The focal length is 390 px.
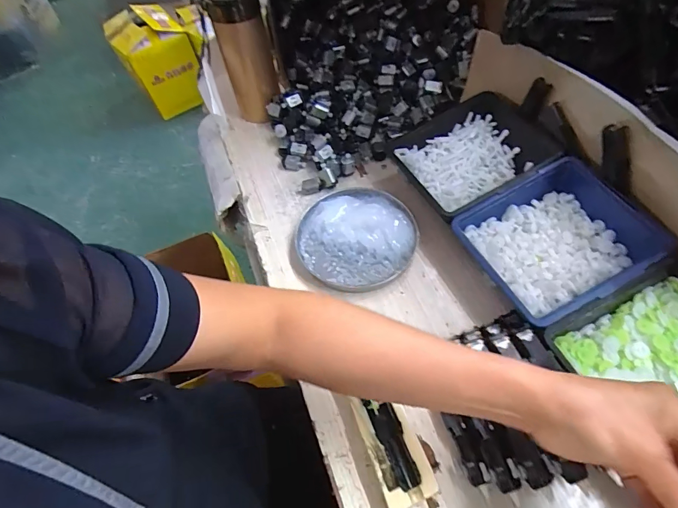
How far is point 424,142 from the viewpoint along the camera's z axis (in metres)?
0.514

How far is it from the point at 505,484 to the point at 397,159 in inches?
14.49

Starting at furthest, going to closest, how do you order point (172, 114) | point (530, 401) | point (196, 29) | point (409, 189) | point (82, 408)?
point (172, 114) → point (196, 29) → point (409, 189) → point (530, 401) → point (82, 408)

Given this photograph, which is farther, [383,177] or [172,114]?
[172,114]

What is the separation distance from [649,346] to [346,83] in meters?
0.489

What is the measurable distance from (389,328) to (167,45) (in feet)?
5.950

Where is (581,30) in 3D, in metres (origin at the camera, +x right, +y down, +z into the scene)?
(0.264, -0.244, 0.405)

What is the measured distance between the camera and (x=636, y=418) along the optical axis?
0.217m

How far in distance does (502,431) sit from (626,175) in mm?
293

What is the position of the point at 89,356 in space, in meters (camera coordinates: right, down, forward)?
(-0.126, 0.051, 0.207)

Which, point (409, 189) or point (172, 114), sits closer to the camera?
point (409, 189)

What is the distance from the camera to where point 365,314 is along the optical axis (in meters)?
0.297

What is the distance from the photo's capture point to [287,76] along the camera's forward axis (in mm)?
636

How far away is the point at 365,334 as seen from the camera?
11.35 inches

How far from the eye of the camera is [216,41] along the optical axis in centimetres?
56.2

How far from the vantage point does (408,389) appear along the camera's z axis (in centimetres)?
27.9

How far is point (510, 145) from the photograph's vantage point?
0.499m

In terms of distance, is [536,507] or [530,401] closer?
[530,401]

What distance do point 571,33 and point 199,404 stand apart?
1.943 ft

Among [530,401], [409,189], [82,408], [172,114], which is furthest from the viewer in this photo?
[172,114]

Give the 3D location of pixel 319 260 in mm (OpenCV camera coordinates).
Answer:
(-23, 7, 482)

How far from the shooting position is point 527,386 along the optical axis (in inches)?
9.60

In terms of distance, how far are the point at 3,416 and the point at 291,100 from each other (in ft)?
1.645
